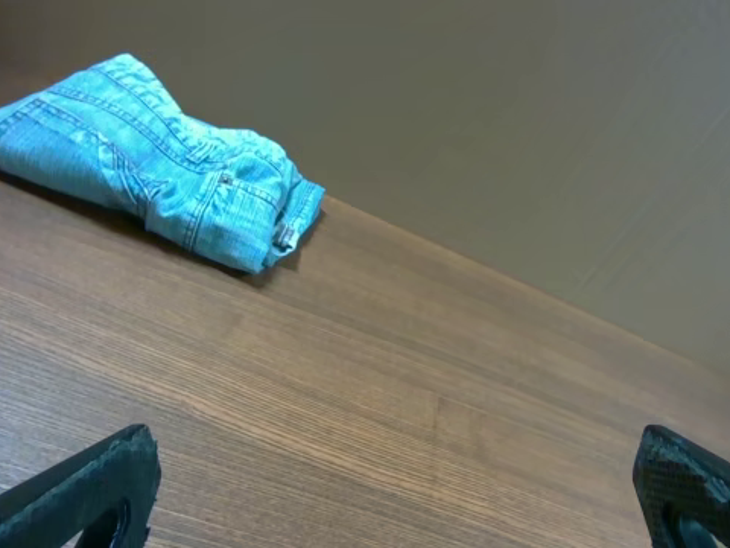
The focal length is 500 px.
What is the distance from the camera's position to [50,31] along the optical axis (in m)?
0.579

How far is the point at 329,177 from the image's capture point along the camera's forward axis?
0.608 metres

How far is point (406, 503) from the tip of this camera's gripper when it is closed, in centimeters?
22.5

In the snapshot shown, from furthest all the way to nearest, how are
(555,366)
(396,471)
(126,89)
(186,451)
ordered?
(555,366), (126,89), (396,471), (186,451)

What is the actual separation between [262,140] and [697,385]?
0.594 m

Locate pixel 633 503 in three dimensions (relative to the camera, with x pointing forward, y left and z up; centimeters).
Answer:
(36.8, -21.0, -17.9)

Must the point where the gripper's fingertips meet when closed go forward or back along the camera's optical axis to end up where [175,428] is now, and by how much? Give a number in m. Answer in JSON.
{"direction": "forward", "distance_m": 0.183}

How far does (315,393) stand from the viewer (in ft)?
1.111

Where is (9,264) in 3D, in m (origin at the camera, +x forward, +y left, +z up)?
(0.331, 0.226, 0.006)

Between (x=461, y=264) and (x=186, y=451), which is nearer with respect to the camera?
(x=186, y=451)

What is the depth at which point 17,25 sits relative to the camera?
58.1cm

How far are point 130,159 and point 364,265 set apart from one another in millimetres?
228

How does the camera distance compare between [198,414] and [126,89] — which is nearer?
[198,414]

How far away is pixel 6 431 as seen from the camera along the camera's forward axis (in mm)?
245

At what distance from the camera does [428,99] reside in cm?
54.3

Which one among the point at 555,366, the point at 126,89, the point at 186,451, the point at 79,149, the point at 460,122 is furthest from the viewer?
the point at 460,122

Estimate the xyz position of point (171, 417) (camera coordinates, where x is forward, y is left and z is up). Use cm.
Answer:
(28.3, 10.7, -8.0)

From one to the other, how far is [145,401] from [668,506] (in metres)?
0.272

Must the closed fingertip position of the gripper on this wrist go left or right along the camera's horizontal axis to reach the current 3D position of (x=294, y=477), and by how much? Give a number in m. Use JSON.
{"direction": "left", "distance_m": 0.046}

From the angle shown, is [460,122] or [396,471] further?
[460,122]

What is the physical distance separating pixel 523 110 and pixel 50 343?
480 millimetres

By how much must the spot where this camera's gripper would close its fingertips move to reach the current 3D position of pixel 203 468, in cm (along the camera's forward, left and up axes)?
(17.1, 9.1, -6.8)

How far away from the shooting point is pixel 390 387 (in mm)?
372

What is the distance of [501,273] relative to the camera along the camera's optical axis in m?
0.633

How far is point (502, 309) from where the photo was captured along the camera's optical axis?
551 millimetres

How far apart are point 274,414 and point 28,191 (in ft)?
0.879

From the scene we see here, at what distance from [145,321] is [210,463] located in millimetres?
113
